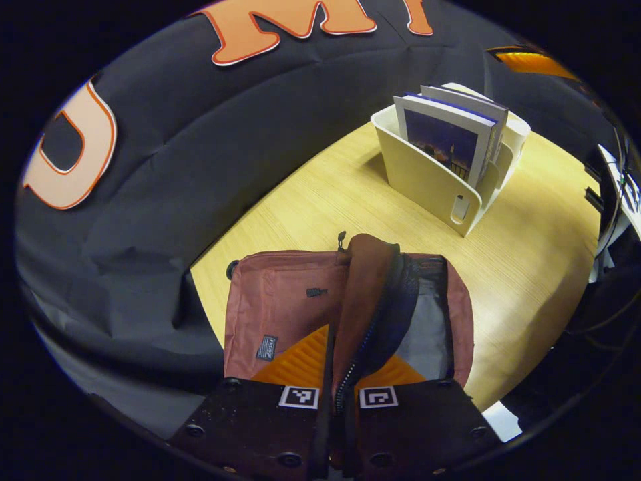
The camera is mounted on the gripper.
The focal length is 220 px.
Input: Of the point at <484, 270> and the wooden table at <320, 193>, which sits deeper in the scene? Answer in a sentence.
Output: Of the point at <484, 270> and the wooden table at <320, 193>, the one farther from the camera is the wooden table at <320, 193>.
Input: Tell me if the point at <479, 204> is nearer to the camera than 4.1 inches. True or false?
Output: false
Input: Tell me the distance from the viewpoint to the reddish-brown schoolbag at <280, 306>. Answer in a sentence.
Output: As far as I can tell, the reddish-brown schoolbag at <280, 306> is 12.5 inches from the camera.
